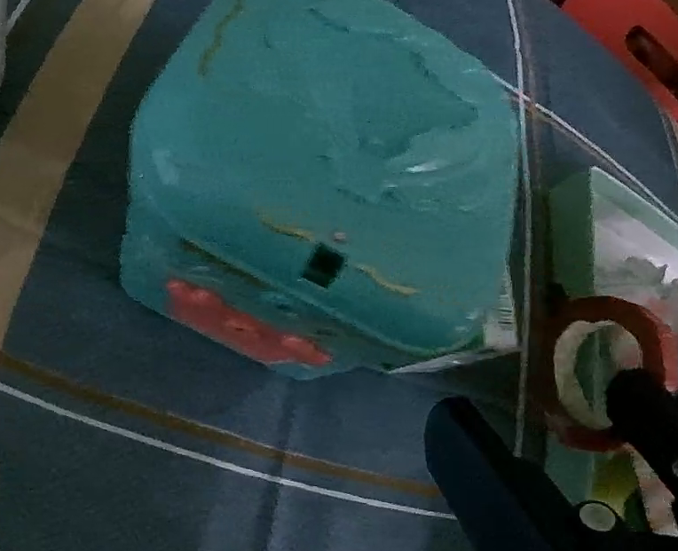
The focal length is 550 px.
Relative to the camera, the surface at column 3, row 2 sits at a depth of 11.5 cm.
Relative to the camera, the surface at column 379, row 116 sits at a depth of 10.4 cm.
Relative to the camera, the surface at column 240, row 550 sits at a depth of 14.7 cm.
